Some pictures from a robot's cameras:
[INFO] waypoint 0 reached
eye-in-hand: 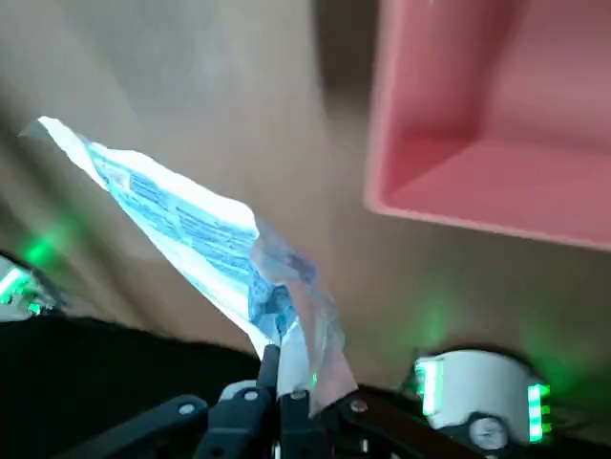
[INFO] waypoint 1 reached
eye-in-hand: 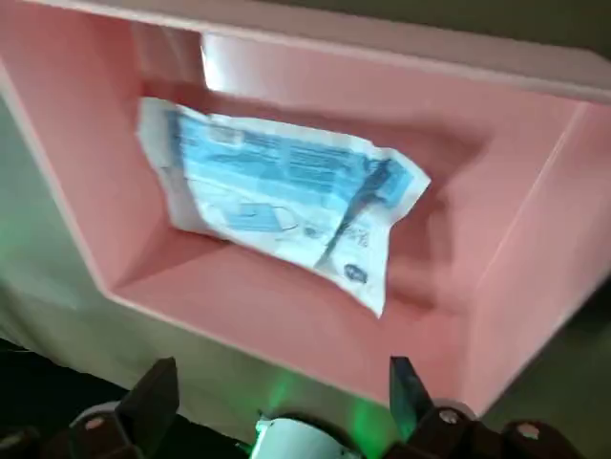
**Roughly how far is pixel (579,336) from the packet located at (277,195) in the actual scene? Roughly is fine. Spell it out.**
Twenty-seven centimetres

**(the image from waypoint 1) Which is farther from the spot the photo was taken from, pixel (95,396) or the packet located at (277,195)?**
Pixel (95,396)

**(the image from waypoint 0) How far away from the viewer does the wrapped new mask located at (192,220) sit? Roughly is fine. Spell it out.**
Fifteen centimetres

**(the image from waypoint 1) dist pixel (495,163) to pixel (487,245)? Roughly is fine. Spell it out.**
Seven centimetres

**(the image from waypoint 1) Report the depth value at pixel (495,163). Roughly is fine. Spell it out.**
Twenty-four centimetres

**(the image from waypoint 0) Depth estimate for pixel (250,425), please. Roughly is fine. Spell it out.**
Nine centimetres

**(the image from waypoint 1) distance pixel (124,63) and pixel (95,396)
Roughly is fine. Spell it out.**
Eighty-eight centimetres

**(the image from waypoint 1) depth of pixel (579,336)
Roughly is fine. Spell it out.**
Thirty centimetres

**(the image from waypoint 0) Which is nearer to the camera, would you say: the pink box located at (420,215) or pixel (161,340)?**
The pink box located at (420,215)

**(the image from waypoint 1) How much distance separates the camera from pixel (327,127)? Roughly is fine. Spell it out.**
Twenty-seven centimetres

